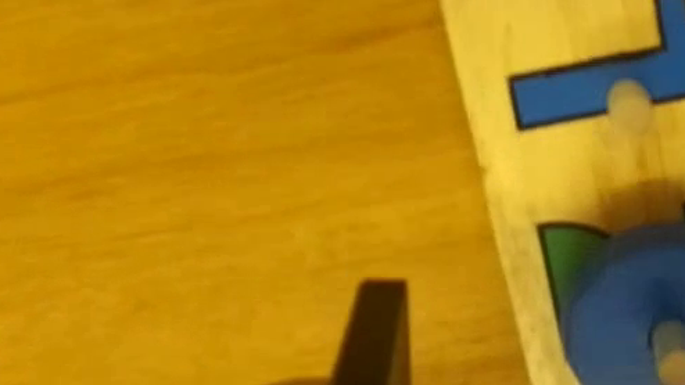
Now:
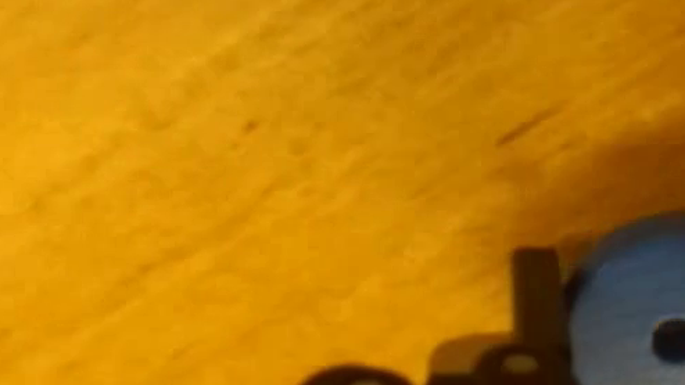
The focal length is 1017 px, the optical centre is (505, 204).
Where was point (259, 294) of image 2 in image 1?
out of view
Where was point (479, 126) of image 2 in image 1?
out of view
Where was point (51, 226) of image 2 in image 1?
out of view
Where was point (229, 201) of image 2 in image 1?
out of view
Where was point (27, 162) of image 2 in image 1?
out of view
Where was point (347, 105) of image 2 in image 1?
out of view
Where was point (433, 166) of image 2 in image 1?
out of view
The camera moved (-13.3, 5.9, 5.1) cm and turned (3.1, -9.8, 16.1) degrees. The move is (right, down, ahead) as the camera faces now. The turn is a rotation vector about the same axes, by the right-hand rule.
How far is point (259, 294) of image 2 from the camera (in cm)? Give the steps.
Match in image 1: out of view, so can't triangulate
Depth by eye ≈ 18.8 cm
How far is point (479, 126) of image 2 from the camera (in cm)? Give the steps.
Match in image 1: out of view, so can't triangulate
Depth by eye ≈ 17.3 cm
